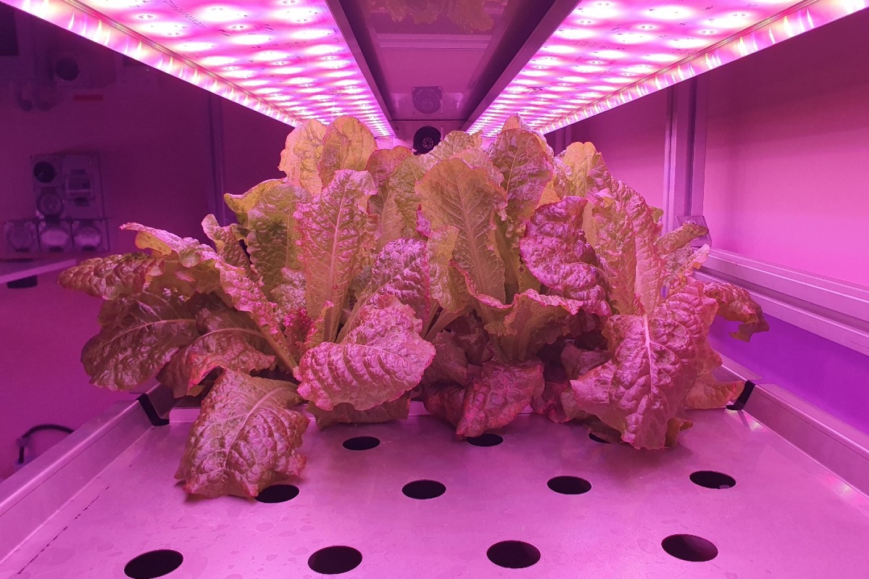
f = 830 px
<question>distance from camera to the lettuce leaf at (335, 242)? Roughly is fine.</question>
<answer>Looks like 66 cm.</answer>
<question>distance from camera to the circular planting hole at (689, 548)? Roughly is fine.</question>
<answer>Looks like 56 cm.</answer>
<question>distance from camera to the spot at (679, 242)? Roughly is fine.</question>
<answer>Looks like 73 cm.</answer>
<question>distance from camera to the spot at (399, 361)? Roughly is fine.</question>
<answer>Looks like 59 cm.</answer>
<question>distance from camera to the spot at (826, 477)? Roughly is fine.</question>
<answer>Looks like 60 cm.</answer>
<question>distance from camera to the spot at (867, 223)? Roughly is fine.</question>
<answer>Looks like 97 cm.</answer>
